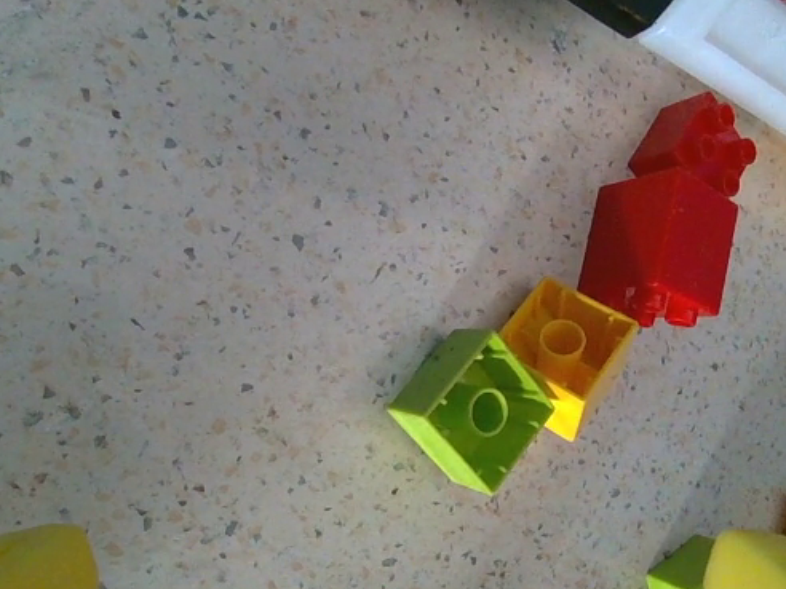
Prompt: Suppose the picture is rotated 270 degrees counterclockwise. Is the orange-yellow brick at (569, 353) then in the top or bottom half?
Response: bottom

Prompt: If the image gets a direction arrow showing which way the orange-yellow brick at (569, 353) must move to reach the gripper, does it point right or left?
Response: left

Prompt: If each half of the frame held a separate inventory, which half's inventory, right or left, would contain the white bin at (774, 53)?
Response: right

